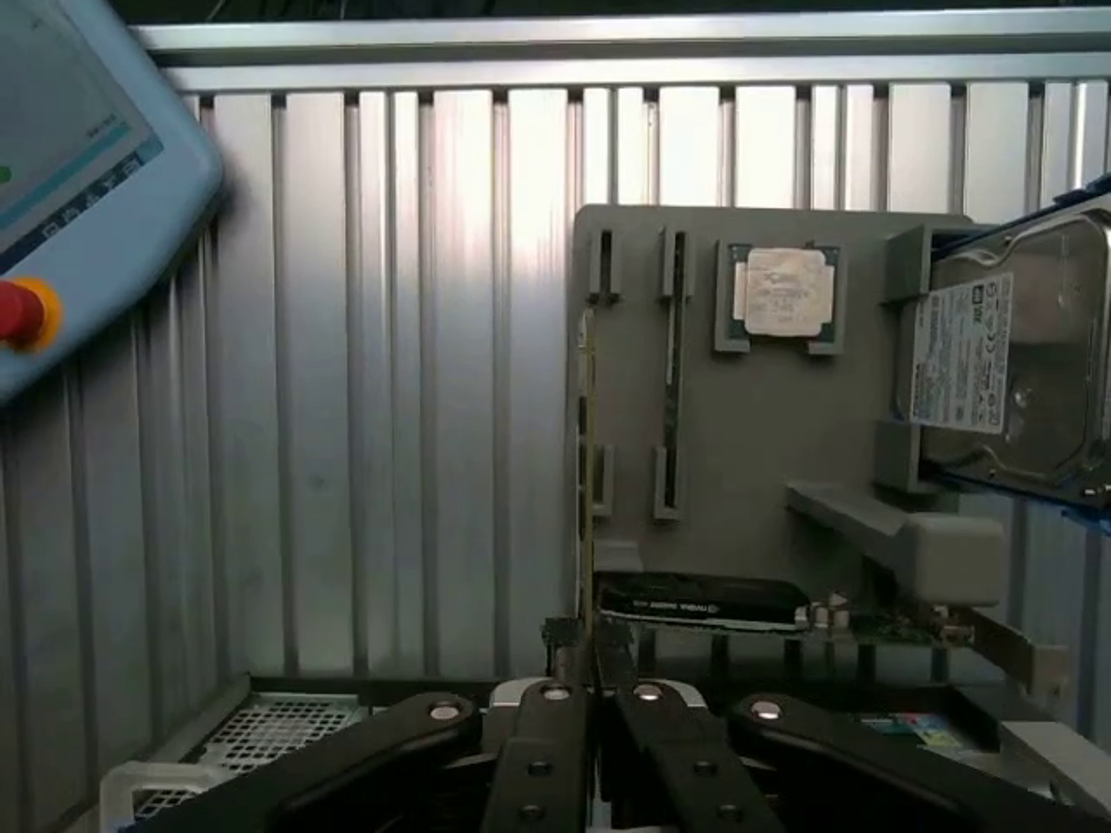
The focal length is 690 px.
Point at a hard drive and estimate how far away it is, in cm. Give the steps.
Position in the image: (1007, 347)
Edge pixels: (1003, 228), (1003, 490)
Span in pixels = 490 - 228 = 262 px
True span ≈ 10.4 cm
Depth = focal length × true span / span in pixels = 690 × 10.4 / 262 = 27.4 cm
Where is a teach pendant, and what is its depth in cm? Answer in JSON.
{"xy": [72, 155], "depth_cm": 33.5}
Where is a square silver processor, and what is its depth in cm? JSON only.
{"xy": [783, 288], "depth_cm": 33.8}
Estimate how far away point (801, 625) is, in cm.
28.9
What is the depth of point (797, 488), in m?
0.349
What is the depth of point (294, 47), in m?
0.360
